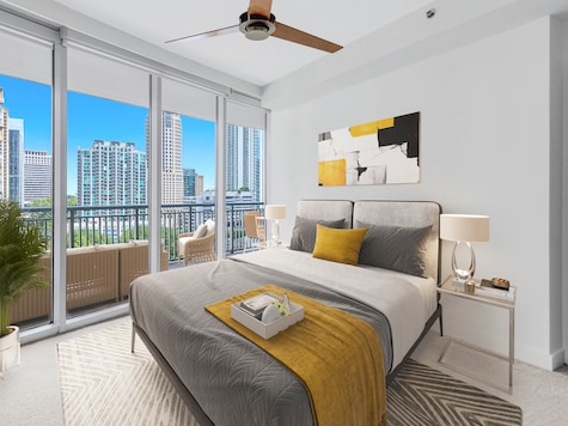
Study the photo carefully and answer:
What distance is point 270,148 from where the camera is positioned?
4988 mm

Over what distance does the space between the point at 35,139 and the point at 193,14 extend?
1.95m

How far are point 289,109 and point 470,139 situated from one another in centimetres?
250

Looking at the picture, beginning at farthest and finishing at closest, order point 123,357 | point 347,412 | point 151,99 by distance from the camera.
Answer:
point 151,99
point 123,357
point 347,412

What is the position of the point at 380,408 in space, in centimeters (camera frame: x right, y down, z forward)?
(44, 93, 157)

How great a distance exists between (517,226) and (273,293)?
208 centimetres

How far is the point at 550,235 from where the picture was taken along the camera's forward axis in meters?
2.56

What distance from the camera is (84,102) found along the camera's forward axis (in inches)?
122

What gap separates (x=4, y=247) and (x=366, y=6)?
3.48 meters

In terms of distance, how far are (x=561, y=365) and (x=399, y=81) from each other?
2766 millimetres

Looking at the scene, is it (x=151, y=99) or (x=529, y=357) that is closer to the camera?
(x=529, y=357)

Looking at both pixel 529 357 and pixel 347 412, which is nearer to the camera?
pixel 347 412

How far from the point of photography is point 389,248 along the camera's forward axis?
9.62 ft

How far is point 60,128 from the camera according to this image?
2610 millimetres

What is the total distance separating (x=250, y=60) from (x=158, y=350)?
333 cm

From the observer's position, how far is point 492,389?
230 centimetres

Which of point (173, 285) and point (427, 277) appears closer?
point (173, 285)

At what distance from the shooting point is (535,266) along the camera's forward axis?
2.64m

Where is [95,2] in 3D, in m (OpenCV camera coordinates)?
(-1.67, -1.85, 2.41)

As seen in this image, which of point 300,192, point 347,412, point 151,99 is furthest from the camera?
point 300,192

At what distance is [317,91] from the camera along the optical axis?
3.98 m

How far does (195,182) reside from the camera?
4677mm

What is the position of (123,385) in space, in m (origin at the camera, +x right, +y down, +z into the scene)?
(-1.12, 1.19, 2.05)
